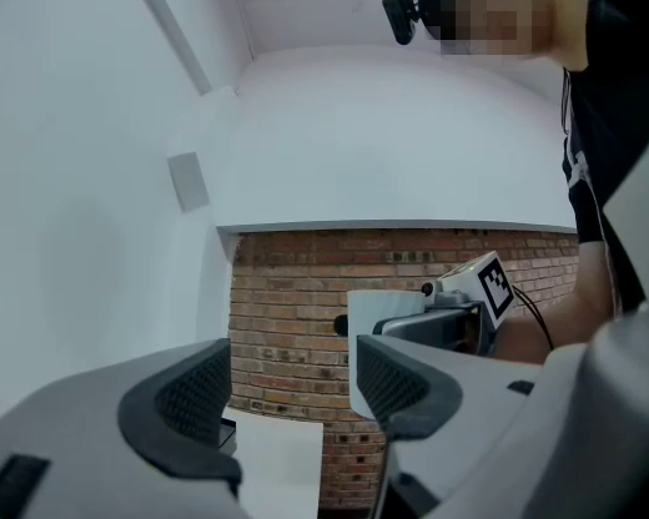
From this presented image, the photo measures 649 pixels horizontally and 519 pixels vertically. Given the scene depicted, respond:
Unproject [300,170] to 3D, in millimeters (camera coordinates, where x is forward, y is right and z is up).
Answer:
(738, -95, 376)

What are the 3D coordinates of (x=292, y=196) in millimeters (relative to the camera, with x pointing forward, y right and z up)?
(711, -122, 250)

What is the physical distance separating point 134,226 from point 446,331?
772mm

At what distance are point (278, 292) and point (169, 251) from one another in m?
0.481

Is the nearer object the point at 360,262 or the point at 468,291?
the point at 468,291

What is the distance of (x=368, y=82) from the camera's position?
35.43 inches

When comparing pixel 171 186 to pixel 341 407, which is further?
pixel 341 407

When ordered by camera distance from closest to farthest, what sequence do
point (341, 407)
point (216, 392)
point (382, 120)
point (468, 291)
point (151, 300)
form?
point (216, 392)
point (468, 291)
point (151, 300)
point (341, 407)
point (382, 120)

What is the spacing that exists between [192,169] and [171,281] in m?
0.443

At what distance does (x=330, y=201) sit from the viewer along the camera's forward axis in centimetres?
70.5

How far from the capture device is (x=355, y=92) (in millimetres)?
868

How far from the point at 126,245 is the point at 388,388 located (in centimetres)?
71.0

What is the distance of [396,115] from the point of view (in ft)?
2.688

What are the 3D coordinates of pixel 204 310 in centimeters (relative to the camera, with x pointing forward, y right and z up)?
(59.8, -43.9, -19.3)

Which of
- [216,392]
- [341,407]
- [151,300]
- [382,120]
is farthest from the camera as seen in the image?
[382,120]

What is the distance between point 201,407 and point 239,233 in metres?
0.875

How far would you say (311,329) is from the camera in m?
0.738

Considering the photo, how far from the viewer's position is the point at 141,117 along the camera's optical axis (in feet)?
1.180

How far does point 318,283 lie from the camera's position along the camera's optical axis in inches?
30.82

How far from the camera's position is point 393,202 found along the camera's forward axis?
0.702 meters

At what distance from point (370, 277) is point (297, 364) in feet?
1.522

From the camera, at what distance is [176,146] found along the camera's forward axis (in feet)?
1.754

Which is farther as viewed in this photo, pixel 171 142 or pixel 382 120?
pixel 382 120
